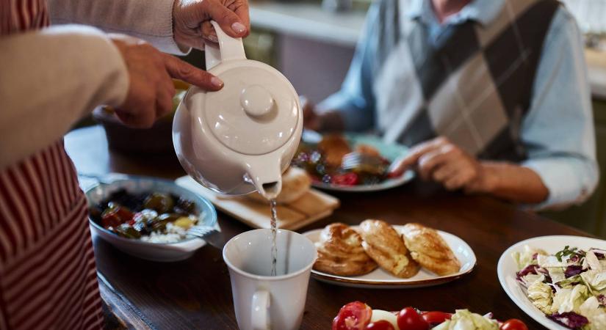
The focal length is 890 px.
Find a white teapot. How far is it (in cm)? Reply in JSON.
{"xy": [239, 125], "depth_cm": 90.0}
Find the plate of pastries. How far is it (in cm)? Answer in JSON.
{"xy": [388, 254], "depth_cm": 104.9}
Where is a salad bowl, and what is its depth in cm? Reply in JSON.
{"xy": [145, 246], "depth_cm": 104.7}
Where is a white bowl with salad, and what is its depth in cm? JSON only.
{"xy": [149, 216], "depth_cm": 110.9}
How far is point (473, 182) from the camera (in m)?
1.38
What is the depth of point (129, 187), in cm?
118.5
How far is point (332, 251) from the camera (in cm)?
105.3
